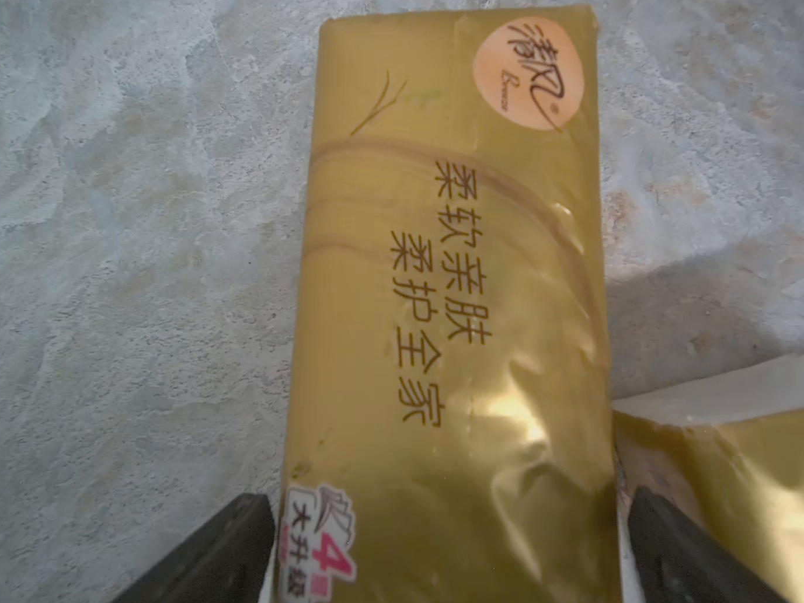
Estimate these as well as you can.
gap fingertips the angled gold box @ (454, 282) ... 5 cm.
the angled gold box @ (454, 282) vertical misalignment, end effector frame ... Up 5 cm.
